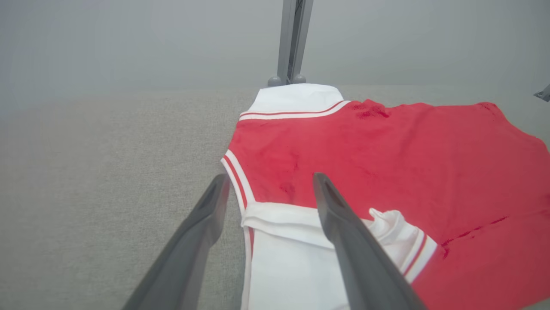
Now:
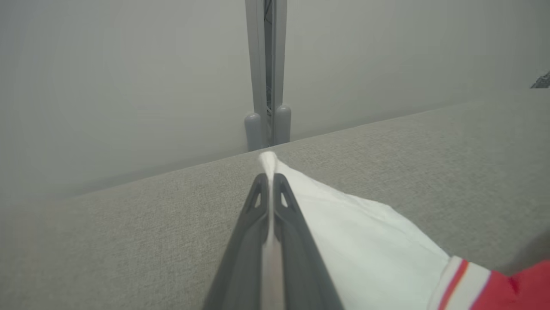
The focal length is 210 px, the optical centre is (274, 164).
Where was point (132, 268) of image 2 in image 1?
[225, 110]
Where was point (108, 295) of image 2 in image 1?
[216, 116]
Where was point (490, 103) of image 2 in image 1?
[467, 88]
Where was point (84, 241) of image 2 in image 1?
[200, 100]
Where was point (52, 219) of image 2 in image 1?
[180, 91]
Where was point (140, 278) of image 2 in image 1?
[230, 114]
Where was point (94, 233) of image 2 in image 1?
[205, 98]
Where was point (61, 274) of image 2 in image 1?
[191, 108]
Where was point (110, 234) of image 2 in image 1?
[213, 99]
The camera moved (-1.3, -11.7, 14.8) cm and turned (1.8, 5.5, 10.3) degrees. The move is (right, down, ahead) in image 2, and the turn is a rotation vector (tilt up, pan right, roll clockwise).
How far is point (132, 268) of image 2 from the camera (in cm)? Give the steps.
In image 1: (225, 110)
Lens distortion: small
Corrected for the turn = (225, 110) rotated by (-1.8, -5.5, -10.3) degrees = (195, 127)
Disparity in y = 127 - 268 = -141 px
Pixels from centre = 127 - 164 = -37 px
Depth = (focal length * move down - pixels from centre * move ahead) / disparity = (210 * (-11.7) - (-37) * 14.8) / (-141) = (-2457 - (-547.6)) / (-141) = -1909.4 / (-141) = 13.5 cm
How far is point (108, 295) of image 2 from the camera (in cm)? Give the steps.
In image 1: (216, 116)
Lens distortion: too large to triangulate
Depth ≈ 12.0 cm
